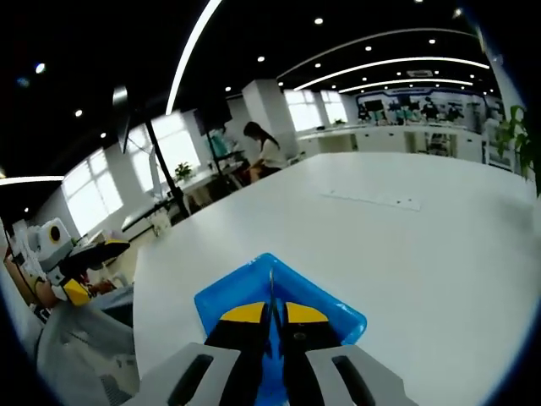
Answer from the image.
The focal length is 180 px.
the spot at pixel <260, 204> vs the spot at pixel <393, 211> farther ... the spot at pixel <260, 204>
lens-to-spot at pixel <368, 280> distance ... 8 inches
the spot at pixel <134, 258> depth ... 92 inches
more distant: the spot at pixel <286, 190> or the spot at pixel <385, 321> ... the spot at pixel <286, 190>
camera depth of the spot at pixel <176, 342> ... 7 inches
